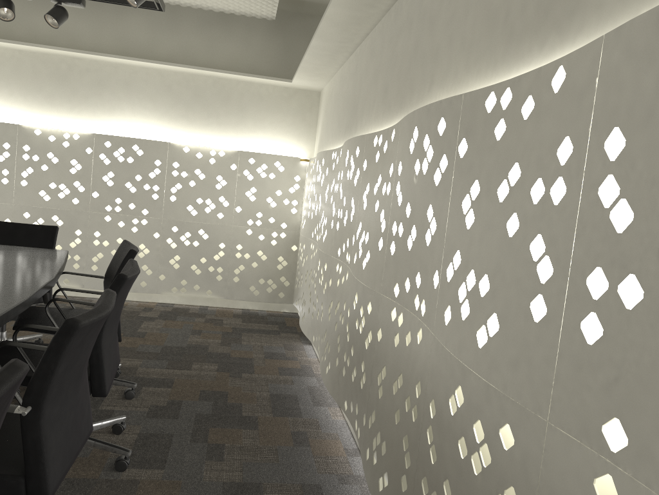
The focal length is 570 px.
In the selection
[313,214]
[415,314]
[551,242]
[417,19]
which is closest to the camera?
[551,242]

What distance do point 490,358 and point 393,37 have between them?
1877 millimetres

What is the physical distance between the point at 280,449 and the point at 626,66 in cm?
208

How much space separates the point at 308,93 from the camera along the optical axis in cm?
510

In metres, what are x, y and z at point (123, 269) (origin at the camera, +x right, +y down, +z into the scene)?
(-0.85, 0.09, 2.35)

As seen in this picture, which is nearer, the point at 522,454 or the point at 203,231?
the point at 522,454

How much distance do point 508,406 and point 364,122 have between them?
2.23 meters

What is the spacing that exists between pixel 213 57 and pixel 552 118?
435 cm

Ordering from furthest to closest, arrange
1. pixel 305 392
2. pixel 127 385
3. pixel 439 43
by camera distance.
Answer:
1. pixel 305 392
2. pixel 127 385
3. pixel 439 43

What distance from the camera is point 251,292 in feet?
16.6

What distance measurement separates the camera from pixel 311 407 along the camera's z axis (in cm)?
298

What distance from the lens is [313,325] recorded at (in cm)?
385

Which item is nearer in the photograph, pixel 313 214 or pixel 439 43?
pixel 439 43

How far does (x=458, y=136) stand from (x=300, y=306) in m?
3.32

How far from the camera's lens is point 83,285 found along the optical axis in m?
4.85

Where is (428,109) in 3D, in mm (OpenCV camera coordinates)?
(300, -414, 1722)

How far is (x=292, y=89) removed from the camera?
508 cm

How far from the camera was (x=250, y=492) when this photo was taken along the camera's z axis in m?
2.08

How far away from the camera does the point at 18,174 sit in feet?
15.3

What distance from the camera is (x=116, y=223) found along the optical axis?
4.85 meters

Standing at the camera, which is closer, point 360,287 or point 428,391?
point 428,391

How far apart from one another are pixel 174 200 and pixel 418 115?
11.4ft

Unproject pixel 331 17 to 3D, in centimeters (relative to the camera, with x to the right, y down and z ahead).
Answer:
(1, -119, 296)
